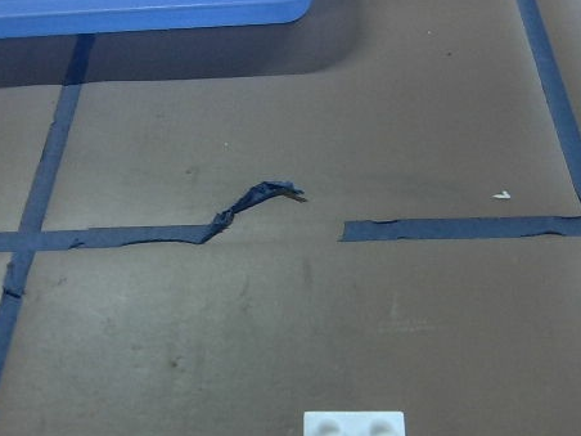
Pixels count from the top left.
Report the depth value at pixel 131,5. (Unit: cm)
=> 29.0 cm
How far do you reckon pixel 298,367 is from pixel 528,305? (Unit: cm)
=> 9.1 cm
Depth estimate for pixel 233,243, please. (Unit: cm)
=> 25.0 cm
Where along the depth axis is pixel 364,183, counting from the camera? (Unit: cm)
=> 26.4 cm
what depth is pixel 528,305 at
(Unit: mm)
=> 225 mm
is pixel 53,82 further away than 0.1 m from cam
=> yes
